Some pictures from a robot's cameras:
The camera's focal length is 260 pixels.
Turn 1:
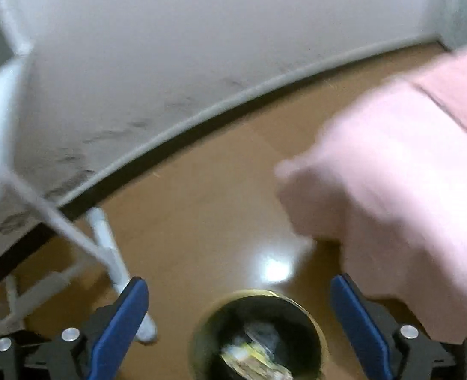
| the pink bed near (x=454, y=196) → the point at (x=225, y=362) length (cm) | 56 |
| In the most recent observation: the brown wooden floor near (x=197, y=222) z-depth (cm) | 83 |
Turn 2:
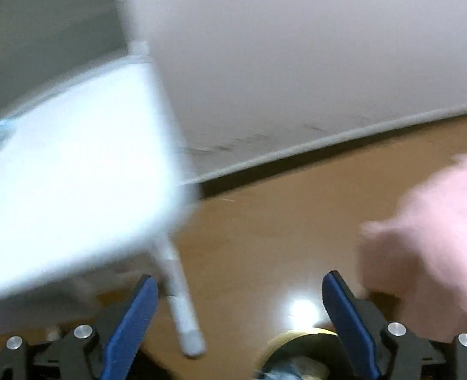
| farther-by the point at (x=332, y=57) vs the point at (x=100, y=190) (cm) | 58 |
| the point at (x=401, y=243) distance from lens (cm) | 39 |
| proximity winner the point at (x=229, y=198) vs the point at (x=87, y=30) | point at (x=87, y=30) |
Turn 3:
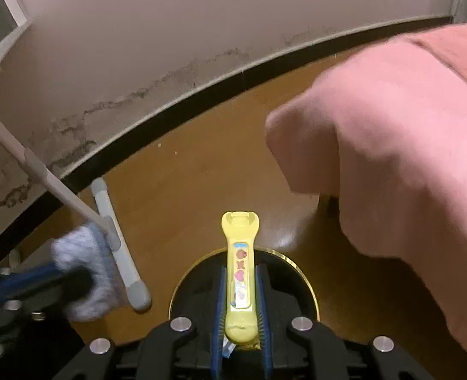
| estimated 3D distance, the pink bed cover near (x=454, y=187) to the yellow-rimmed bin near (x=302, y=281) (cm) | 27 |
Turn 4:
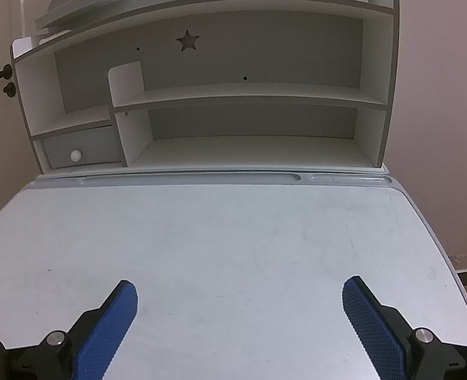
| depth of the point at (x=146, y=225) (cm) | 34 |
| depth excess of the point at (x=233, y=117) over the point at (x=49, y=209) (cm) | 18 |
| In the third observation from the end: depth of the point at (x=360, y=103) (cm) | 96 |
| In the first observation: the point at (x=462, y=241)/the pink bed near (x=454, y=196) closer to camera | point at (x=462, y=241) |
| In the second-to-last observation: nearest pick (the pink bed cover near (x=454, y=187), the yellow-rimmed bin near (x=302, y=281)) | pink bed cover |
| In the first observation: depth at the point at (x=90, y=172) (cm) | 82 |
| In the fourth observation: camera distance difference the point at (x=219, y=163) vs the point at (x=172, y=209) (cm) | 11 |
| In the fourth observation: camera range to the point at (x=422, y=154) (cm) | 57 |
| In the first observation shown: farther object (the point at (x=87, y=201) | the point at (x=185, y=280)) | point at (x=87, y=201) |
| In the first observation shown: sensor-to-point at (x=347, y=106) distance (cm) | 109 |
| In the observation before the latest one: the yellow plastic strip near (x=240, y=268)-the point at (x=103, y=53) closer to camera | yellow plastic strip near (x=240, y=268) |
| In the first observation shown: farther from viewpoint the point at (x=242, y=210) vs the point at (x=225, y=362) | point at (x=242, y=210) |
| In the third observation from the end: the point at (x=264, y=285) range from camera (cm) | 78 |
